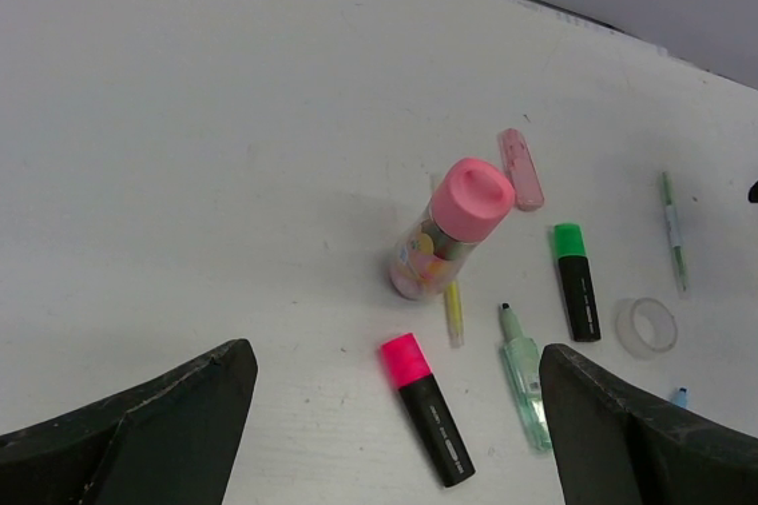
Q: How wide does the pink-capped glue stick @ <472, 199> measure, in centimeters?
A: about 3.8 cm
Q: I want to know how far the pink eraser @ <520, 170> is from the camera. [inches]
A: about 18.6 in
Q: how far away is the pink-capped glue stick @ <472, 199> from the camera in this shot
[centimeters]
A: about 29.3 cm
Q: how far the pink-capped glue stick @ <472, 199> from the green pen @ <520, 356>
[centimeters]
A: about 15.0 cm
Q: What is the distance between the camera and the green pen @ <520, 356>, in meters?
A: about 0.395 m
